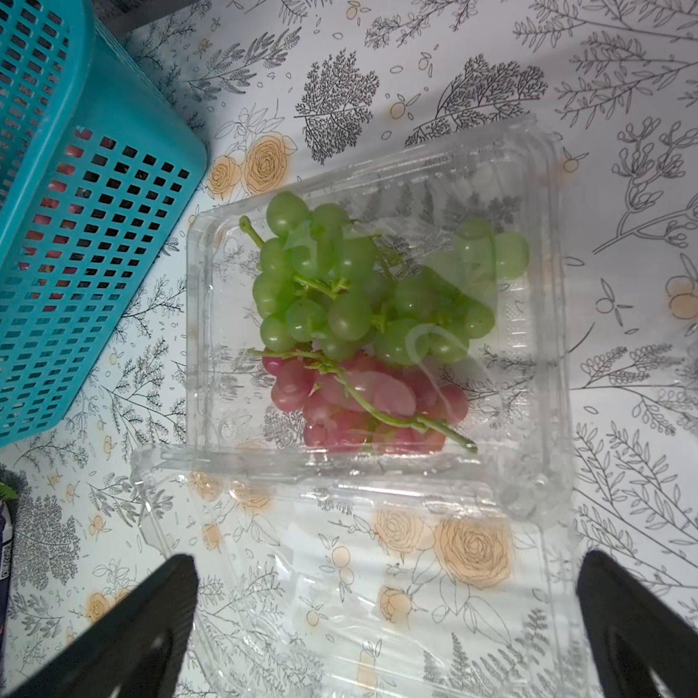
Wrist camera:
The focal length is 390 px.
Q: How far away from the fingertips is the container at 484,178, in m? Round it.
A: approximately 0.18 metres
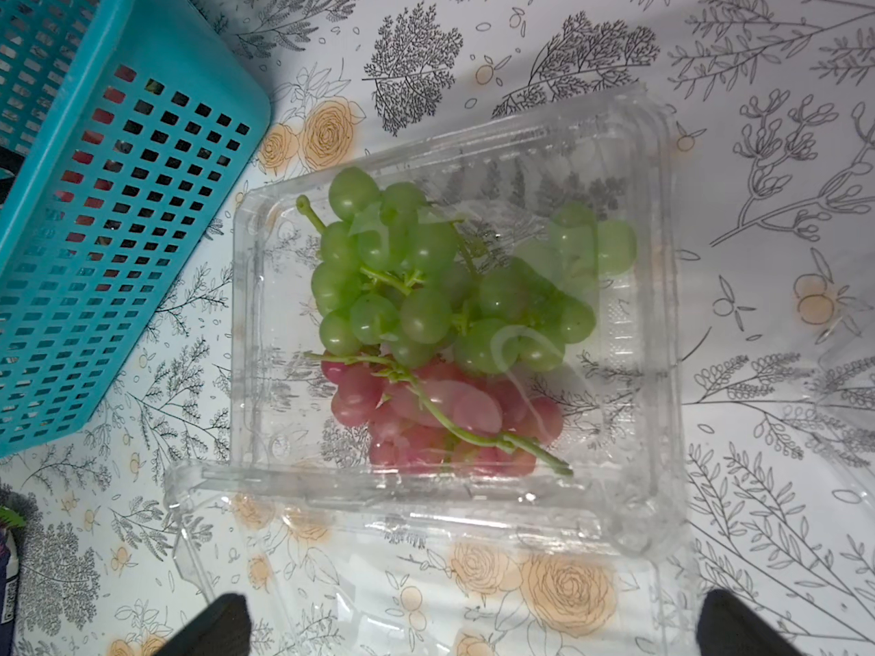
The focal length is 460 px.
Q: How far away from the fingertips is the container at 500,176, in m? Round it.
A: approximately 0.18 metres
